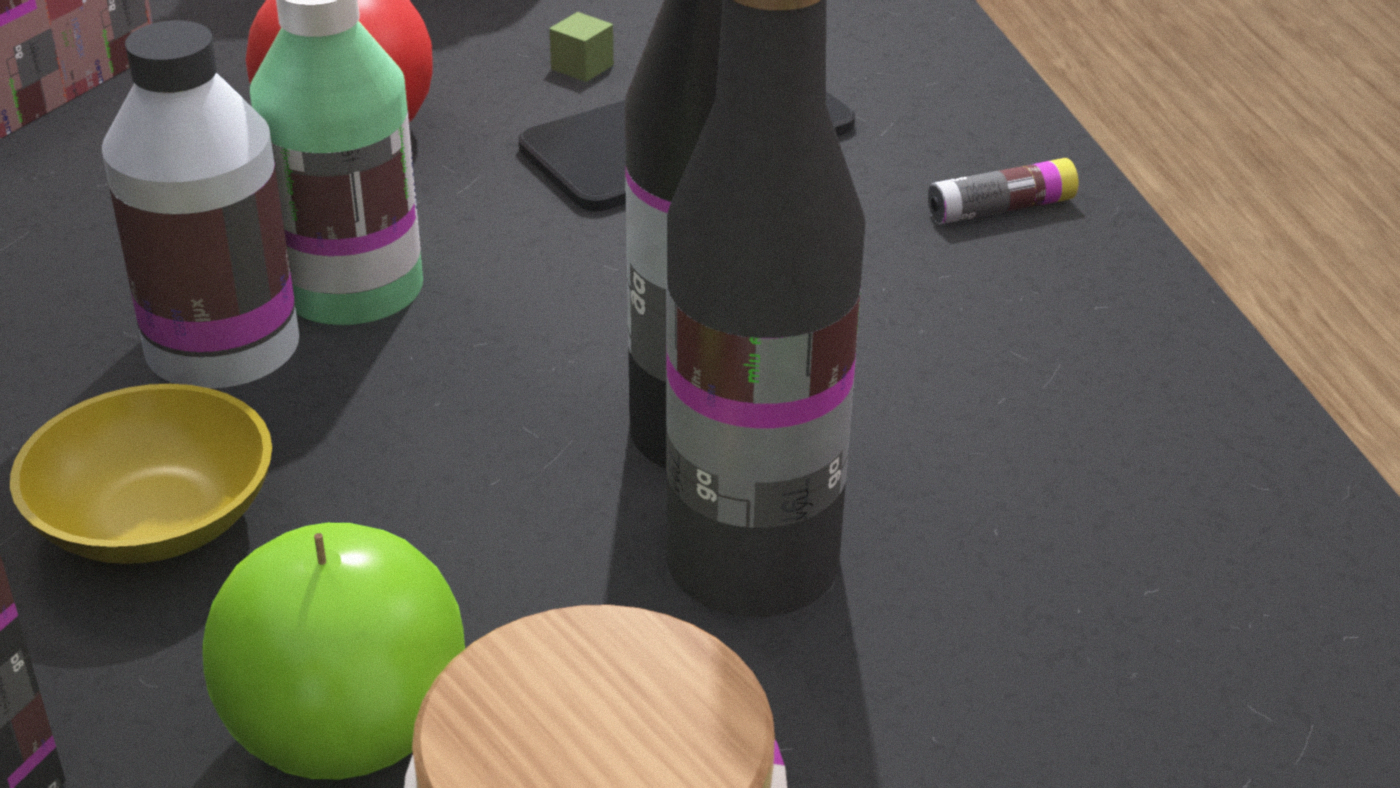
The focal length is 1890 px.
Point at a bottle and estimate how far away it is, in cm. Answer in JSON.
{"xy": [340, 164], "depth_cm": 71.8}
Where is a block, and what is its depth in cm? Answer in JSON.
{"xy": [581, 46], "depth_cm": 91.5}
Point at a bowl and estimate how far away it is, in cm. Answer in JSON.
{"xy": [142, 472], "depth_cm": 68.2}
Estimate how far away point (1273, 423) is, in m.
0.718
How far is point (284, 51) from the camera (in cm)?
70.7
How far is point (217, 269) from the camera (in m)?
0.697
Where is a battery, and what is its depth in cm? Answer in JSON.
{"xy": [1002, 191], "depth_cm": 82.2}
